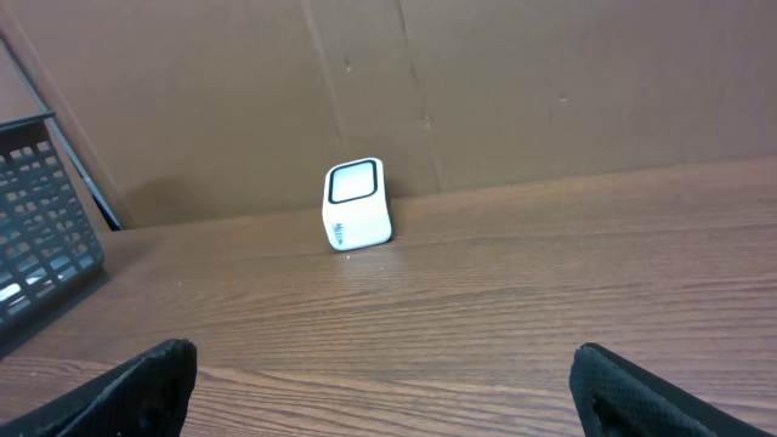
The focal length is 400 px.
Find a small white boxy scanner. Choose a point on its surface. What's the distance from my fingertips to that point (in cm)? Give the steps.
Where the fingertips would meet: pixel (384, 361), depth: about 9.5 cm
Small white boxy scanner: pixel (357, 214), depth: about 53.0 cm
Ahead = object depth - fingertip depth = 53.0 - 9.5 = 43.5 cm
Right of the fingertips: about -3.7 cm
Down from the fingertips: about -3.8 cm
Total distance = sqrt(ahead^2 + right^2 + down^2) = sqrt(43.5^2 + (-3.7)^2 + (-3.8)^2) = 43.8 cm
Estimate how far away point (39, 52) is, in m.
0.783
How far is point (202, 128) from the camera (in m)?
0.748
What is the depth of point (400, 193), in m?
0.683
